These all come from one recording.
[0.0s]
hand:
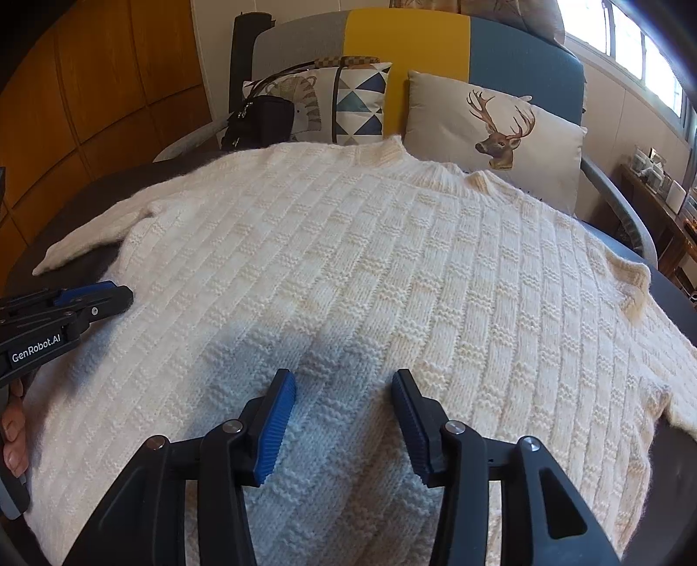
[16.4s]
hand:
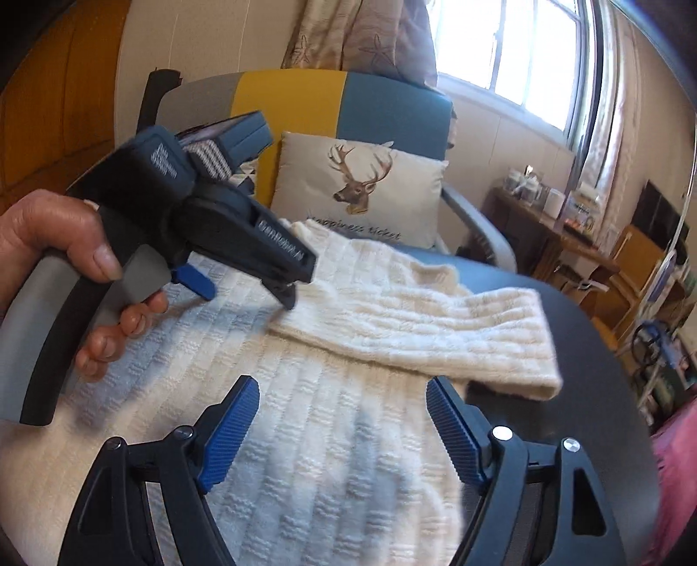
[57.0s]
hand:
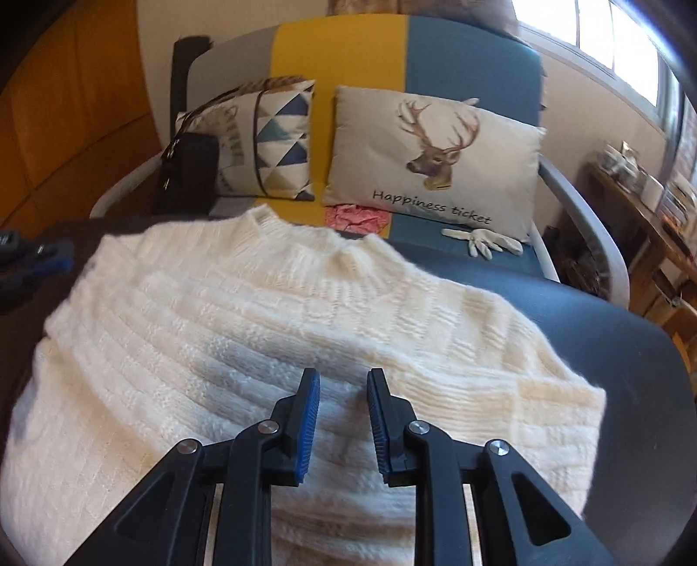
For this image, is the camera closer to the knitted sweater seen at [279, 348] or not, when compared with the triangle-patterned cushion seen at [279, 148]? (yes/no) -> Yes
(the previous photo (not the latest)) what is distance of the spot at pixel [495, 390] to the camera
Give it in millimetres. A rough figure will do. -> Around 195 mm.
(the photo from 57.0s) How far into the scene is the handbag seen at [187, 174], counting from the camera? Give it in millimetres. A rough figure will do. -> Around 521 mm.
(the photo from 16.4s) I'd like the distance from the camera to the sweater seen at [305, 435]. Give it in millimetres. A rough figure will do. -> About 150 mm.
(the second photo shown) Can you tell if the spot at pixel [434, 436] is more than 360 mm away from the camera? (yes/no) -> No
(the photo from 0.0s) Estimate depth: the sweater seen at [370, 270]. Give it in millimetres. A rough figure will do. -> I'd estimate 156 mm.
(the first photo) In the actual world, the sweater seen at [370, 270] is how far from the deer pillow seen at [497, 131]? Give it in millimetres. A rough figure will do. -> Close to 605 mm.
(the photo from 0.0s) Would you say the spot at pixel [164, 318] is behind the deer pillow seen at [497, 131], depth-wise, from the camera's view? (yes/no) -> No
